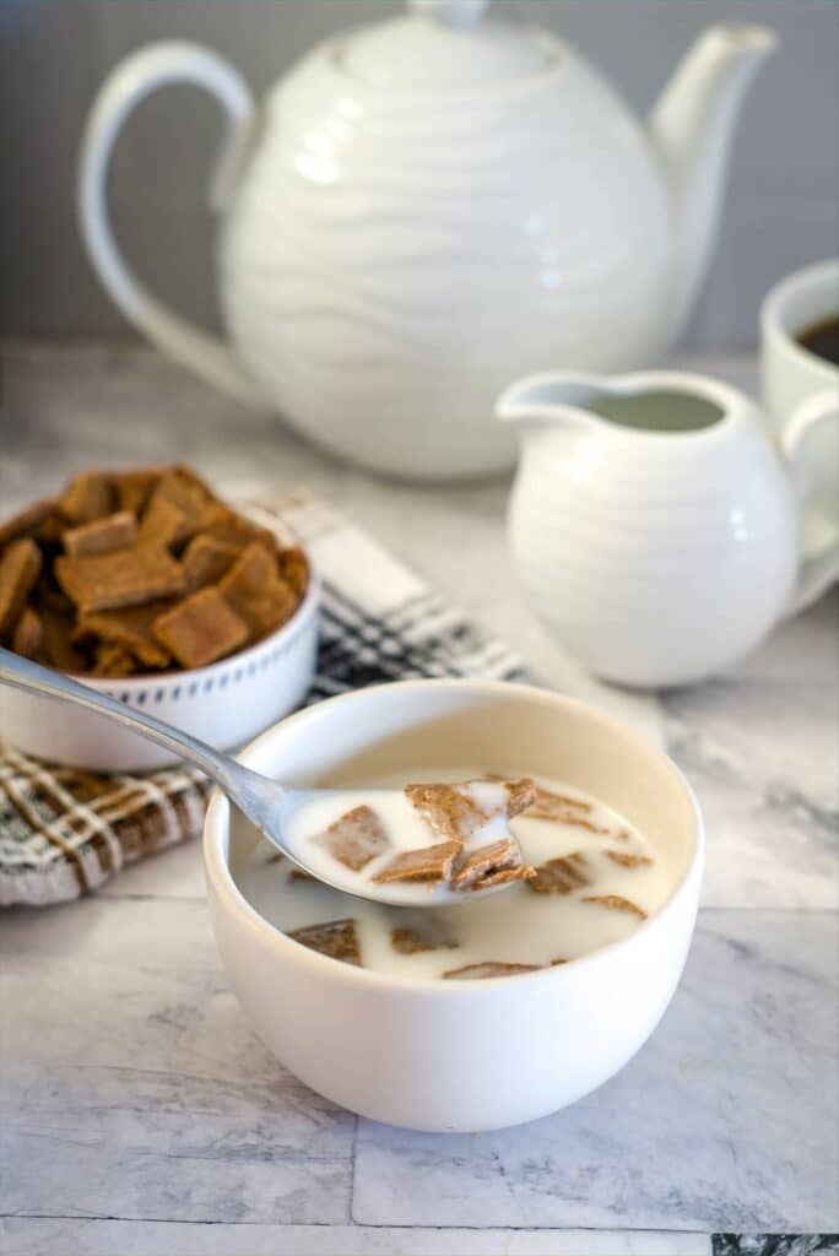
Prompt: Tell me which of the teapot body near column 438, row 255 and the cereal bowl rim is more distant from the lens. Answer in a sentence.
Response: Depth comparison of the teapot body near column 438, row 255 and the cereal bowl rim: the farther is the teapot body.

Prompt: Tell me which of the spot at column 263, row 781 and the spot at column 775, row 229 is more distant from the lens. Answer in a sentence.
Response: Depth comparison of the spot at column 263, row 781 and the spot at column 775, row 229: the farther is the spot at column 775, row 229.

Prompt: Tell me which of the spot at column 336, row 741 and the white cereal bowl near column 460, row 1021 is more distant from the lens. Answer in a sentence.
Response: Depth comparison of the spot at column 336, row 741 and the white cereal bowl near column 460, row 1021: the farther is the spot at column 336, row 741.

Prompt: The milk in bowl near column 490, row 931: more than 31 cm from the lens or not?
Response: yes

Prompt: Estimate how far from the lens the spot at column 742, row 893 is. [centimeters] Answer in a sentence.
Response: The range from the camera to the spot at column 742, row 893 is 64.7 cm.

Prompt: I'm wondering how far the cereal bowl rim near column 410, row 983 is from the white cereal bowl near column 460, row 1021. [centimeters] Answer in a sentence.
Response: Going straight from the white cereal bowl near column 460, row 1021 to the cereal bowl rim near column 410, row 983 covers 1.4 cm.

